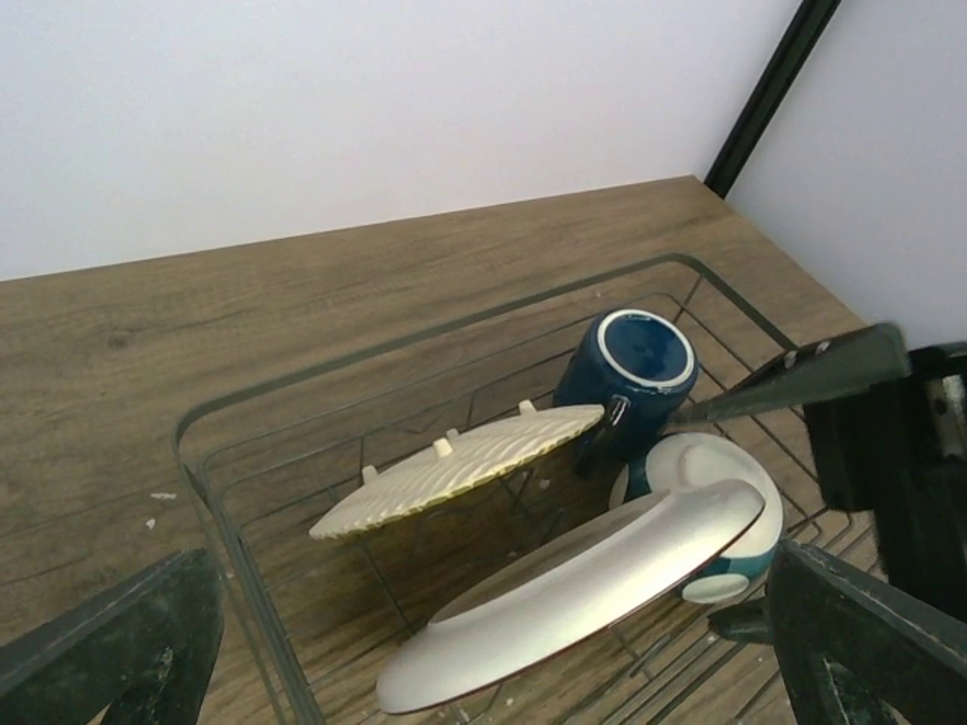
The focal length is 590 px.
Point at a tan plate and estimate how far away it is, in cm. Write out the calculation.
Position in the image: (461, 461)
Opposite edges: (315, 524), (588, 405)
Apparent size = √((588 - 315)² + (524 - 405)²) = 298 px
Actual size ≈ 15.4 cm
Distance from the camera = focal length × actual size / apparent size = 590 × 15.4 / 298 = 30.5 cm
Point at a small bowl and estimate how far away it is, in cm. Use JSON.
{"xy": [683, 461], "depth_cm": 38.4}
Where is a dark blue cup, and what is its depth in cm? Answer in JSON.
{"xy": [632, 358], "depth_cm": 40.8}
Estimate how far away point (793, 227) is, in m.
0.789
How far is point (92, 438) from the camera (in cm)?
39.6
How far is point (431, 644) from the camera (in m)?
0.225
